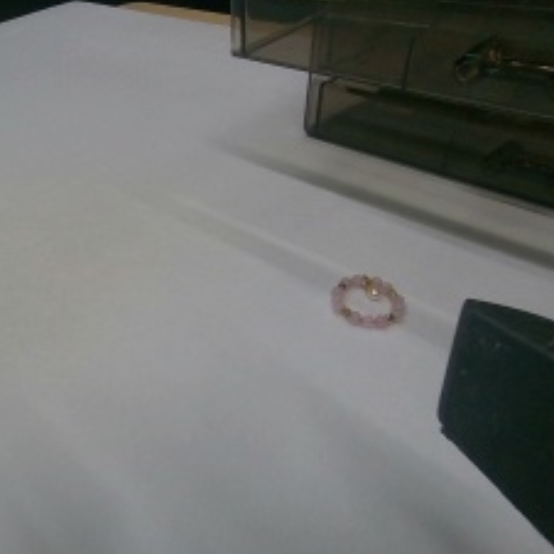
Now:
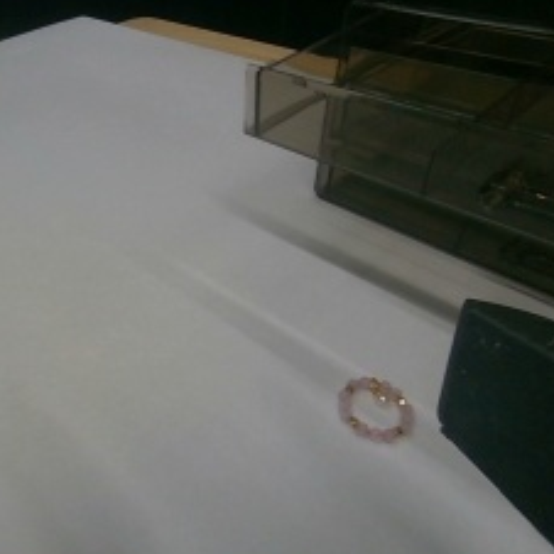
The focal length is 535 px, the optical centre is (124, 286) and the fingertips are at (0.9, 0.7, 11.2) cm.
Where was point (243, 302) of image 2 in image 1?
[238, 223]
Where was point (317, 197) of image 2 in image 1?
[307, 136]
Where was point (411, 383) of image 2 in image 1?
[401, 278]
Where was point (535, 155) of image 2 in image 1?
[509, 29]
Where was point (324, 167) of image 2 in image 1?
[313, 90]
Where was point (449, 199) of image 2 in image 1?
[429, 87]
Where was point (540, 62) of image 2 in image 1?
out of view
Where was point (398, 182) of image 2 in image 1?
[380, 78]
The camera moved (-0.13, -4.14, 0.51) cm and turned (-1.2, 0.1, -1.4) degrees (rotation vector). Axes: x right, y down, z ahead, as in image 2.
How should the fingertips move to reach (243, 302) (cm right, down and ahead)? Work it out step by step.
In image 1: (238, 223)
Lens distortion: small
With the camera's turn undone = (238, 223) rotated by (1.2, -0.1, 1.4) degrees = (239, 214)
Disparity in y = 214 - 302 = -88 px
Pixels from centre = 214 - 286 = -72 px
Depth = (focal length * move down - pixels from centre * move ahead) / disparity = (535 * (-4.14) - (-72) * 0.51) / (-88) = (-2214.9 - (-36.72)) / (-88) = -2178.18 / (-88) = 24.8 cm
Right of the camera = (x - centre x) * depth / focal length = (243 - 124) * 24.8 / 535 = 5.5 cm
Down from the camera = (y - centre y) * depth / focal length = (302 - 286) * 24.8 / 535 = 0.7 cm
From the fingertips = (right, down, depth) - fingertips = (5.5, 0.7, 24.8) - (0.9, 0.7, 11.2) = (4.6, 0.0, 13.6) cm
Between the fingers? no
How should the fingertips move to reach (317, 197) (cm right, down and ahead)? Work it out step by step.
In image 1: (307, 136)
Lens distortion: small
With the camera's turn undone = (307, 136) rotated by (1.2, -0.1, 1.4) degrees = (311, 128)
Disparity in y = 128 - 197 = -69 px
Pixels from centre = 128 - 286 = -158 px
Depth = (focal length * move down - pixels from centre * move ahead) / disparity = (535 * (-4.14) - (-158) * 0.51) / (-69) = (-2214.9 - (-80.58)) / (-69) = -2134.32 / (-69) = 30.9 cm
Right of the camera = (x - centre x) * depth / focal length = (317 - 124) * 30.9 / 535 = 11.1 cm
Down from the camera = (y - centre y) * depth / focal length = (197 - 286) * 30.9 / 535 = -5.1 cm
From the fingertips = (right, down, depth) - fingertips = (11.1, -5.1, 30.9) - (0.9, 0.7, 11.2) = (10.2, -5.8, 19.7) cm
Between the fingers? no
